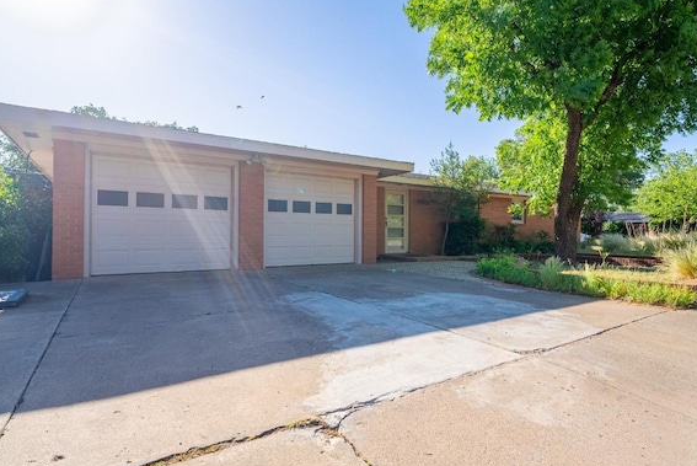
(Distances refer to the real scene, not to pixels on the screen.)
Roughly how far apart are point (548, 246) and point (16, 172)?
18886 mm

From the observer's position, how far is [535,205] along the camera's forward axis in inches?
483

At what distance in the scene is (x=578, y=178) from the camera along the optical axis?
37.0 feet

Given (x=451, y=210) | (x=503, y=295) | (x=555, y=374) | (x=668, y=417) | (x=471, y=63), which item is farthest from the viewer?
(x=451, y=210)

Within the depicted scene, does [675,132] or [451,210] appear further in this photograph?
[451,210]

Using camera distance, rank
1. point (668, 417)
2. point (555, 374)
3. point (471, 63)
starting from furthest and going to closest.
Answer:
point (471, 63), point (555, 374), point (668, 417)

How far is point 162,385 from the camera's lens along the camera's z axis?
2.88 metres

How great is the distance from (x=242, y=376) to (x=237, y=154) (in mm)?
7350

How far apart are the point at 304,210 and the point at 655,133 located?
33.4 ft

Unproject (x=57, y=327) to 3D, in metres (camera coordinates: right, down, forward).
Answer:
(-3.38, 1.10, 4.39)

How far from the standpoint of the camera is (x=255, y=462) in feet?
6.44

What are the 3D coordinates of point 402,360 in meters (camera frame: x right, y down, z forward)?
(0.49, 1.16, 3.45)

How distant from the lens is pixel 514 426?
2.40m

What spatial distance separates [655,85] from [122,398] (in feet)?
38.8

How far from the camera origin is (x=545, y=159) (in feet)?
37.2

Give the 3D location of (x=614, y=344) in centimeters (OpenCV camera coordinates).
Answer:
(283, 119, 405)

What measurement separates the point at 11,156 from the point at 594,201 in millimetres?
30802

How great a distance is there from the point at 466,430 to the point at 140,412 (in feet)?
6.83

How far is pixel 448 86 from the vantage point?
408 inches

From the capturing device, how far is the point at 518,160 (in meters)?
12.9

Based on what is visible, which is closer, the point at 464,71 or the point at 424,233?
the point at 464,71

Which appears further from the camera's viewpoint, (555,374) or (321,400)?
(555,374)

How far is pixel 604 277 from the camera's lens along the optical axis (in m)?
7.18
